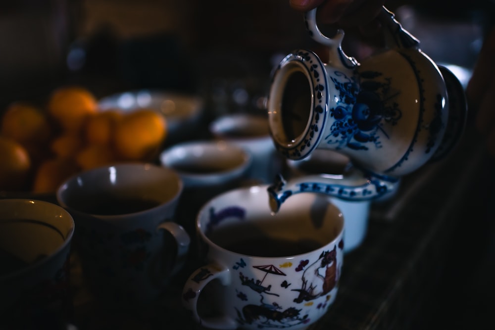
[request] Which is farther out, the teapot near [363, 112] or the orange fruit near [140, 134]?
[reply] orange fruit
[request] Is the blurred bowl near [163, 104] less than 15 inches away from where the picture was taken? Reply YES or NO.
[reply] NO
[request] Work out how far the ceramic cup near [126, 230] is from the camera's viewpoint. Answer in inches. Just the number.
[reply] 16.0
[request] farther from camera: the point at [433, 215] or the point at [112, 275]?
[reply] point at [433, 215]
[request] Q: distance between the orange fruit near [140, 134] and the ceramic cup near [126, 230]? Answer in inches. Just the number.
[reply] 5.8
[request] Let me know the depth of the point at [363, 14]. Answer in inches. Just the number.
[reply] 16.2
[request] Distance of the point at [430, 119] from the lens? Answer in inches. Just the number.
[reply] 15.0
[request] Measure the straight-line distance from the blurred bowl near [163, 104] to the teapot near [363, 112]. Answer in inches. Just the number.
[reply] 15.2
